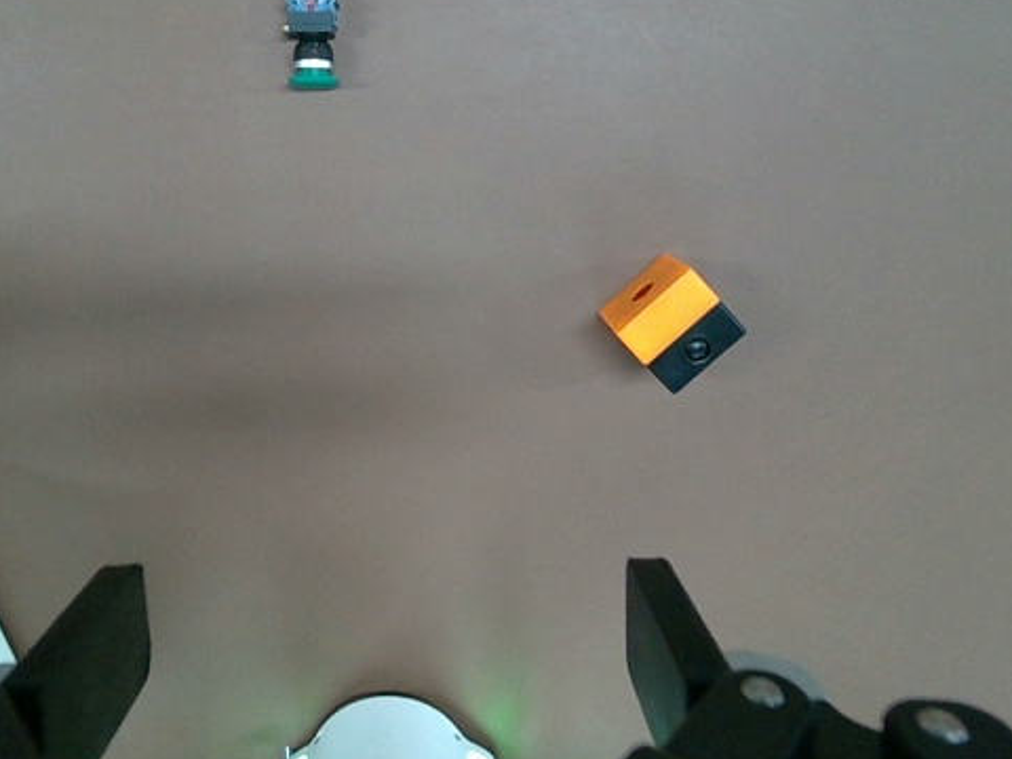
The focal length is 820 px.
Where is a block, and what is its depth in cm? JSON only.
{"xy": [669, 315], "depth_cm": 58.5}
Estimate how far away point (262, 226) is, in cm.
65.1
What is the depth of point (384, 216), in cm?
64.9
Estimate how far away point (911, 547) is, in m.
0.698
